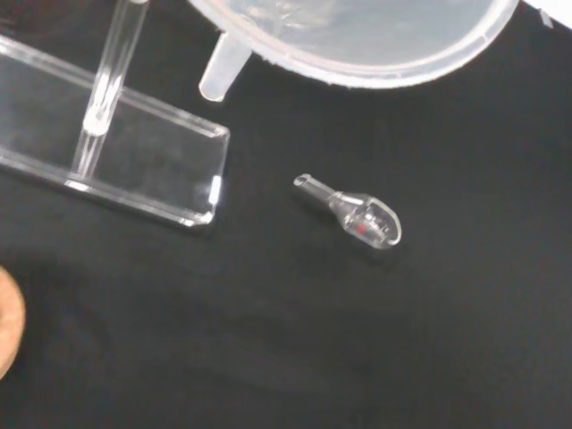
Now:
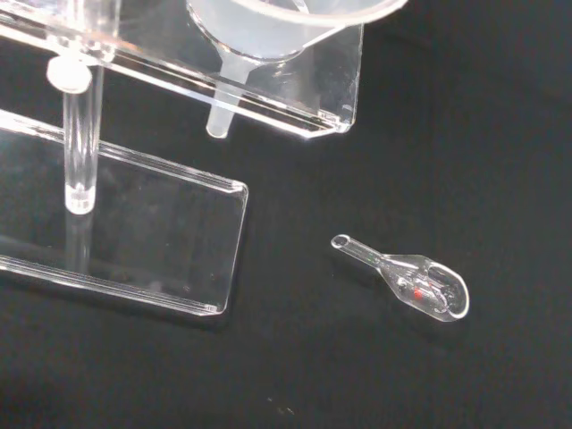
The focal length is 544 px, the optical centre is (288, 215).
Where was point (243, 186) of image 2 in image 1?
[225, 130]
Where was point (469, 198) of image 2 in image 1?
[400, 163]
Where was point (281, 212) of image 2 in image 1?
[253, 155]
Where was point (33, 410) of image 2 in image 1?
[59, 278]
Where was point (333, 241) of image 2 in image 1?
[296, 180]
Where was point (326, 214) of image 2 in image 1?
[289, 161]
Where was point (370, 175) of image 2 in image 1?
[323, 137]
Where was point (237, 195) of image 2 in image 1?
[219, 138]
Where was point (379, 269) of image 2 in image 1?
[331, 204]
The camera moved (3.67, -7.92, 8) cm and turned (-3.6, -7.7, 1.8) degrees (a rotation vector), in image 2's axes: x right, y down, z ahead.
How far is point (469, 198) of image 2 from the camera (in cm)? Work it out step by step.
In image 1: (400, 163)
Lens distortion: small
Corrected for the turn = (400, 163) rotated by (3.6, 7.7, -1.8) degrees = (478, 121)
Shift in y = 121 - 198 = -77 px
Pixels from centre = 121 - 215 = -94 px
Depth = (focal length * move down - pixels from centre * move ahead) / shift = (544 * (-7.92) - (-94) * 8) / (-77) = (-4308.48 - (-752)) / (-77) = -3556.48 / (-77) = 46.2 cm
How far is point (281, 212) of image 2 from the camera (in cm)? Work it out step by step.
In image 1: (253, 155)
Lens distortion: small
Corrected for the turn = (253, 155) rotated by (3.6, 7.7, -1.8) degrees = (324, 120)
Shift in y = 120 - 212 = -92 px
Pixels from centre = 120 - 215 = -95 px
Depth = (focal length * move down - pixels from centre * move ahead) / shift = (544 * (-7.92) - (-95) * 8) / (-92) = (-4308.48 - (-760)) / (-92) = -3548.48 / (-92) = 38.6 cm
